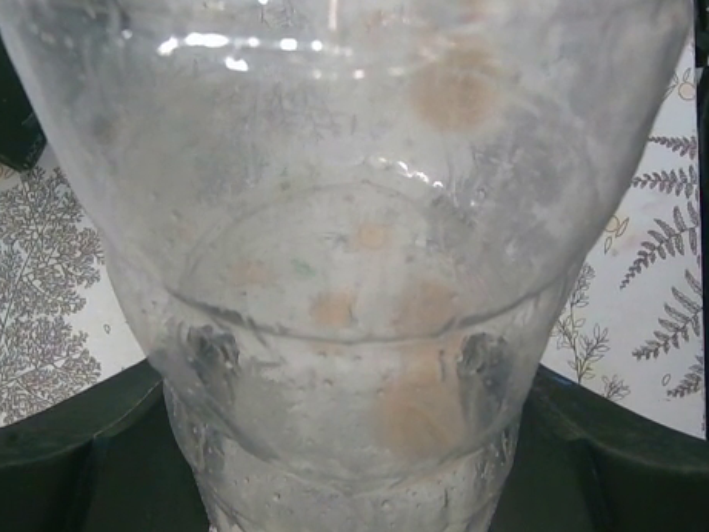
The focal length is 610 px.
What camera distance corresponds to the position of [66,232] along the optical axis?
10.58 inches

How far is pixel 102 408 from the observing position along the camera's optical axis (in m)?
0.09

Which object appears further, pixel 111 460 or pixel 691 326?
pixel 691 326

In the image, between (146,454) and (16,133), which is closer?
(146,454)

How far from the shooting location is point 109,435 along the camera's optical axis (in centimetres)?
7.7

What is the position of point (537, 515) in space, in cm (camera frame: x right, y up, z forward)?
(2.7, -3.7, 8.9)

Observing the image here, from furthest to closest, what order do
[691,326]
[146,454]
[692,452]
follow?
1. [691,326]
2. [146,454]
3. [692,452]

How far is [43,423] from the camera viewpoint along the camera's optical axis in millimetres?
81

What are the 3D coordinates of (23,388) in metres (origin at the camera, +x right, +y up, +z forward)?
(-0.141, -0.052, 0.256)

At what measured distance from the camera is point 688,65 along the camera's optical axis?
0.27m

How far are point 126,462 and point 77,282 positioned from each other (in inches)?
8.04

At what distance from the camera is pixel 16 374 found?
0.843 ft

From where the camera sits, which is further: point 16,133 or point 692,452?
point 16,133

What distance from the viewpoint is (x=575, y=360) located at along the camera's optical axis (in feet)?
0.81

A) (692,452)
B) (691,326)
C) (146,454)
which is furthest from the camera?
(691,326)

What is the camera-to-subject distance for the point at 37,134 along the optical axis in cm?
26.9

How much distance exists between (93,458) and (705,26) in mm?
314

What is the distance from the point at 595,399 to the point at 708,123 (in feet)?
0.76

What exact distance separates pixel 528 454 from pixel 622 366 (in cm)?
17.5

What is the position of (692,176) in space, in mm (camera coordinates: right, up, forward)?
(148, 39, 261)

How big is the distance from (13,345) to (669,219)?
28.9 cm

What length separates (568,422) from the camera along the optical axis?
0.274 ft
